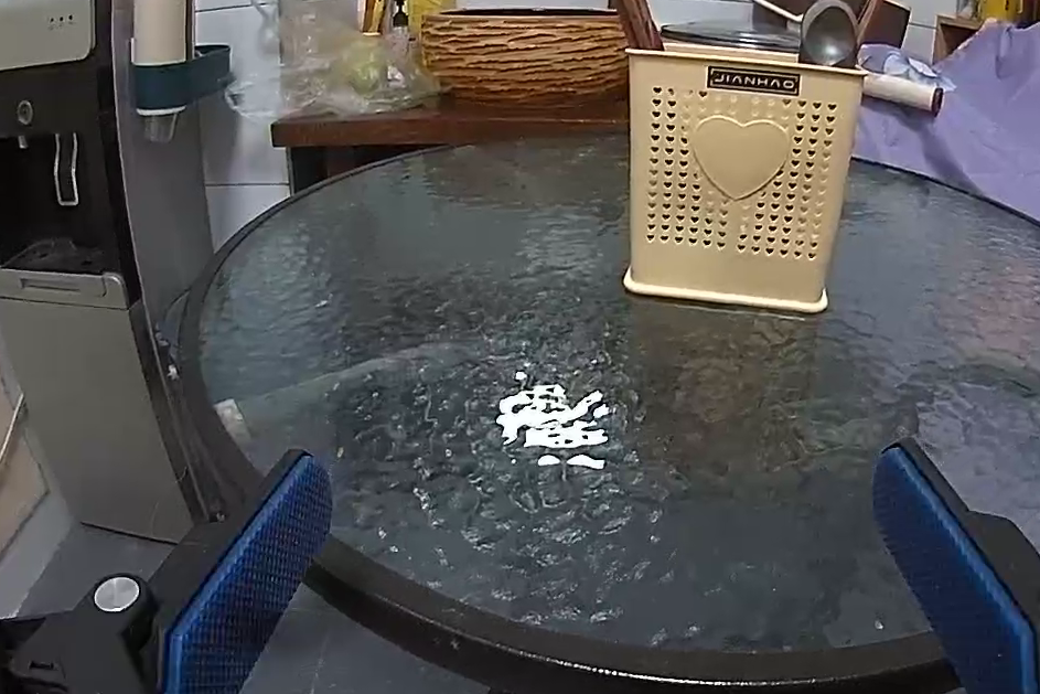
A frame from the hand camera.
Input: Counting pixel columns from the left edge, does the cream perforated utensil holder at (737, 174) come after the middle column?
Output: yes
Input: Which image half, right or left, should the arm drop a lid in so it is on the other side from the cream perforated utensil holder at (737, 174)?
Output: left
